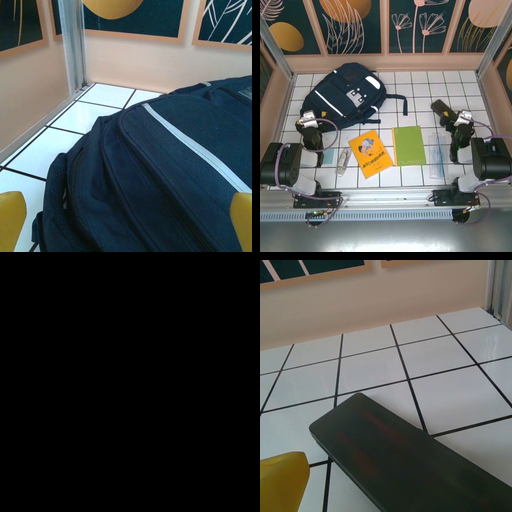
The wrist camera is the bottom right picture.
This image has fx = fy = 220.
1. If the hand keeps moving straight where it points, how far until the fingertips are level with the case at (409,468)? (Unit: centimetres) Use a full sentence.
The along-axis distance from the fingertips to the case at (409,468) works out to 5.6 cm.
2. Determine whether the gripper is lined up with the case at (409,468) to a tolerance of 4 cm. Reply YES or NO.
NO
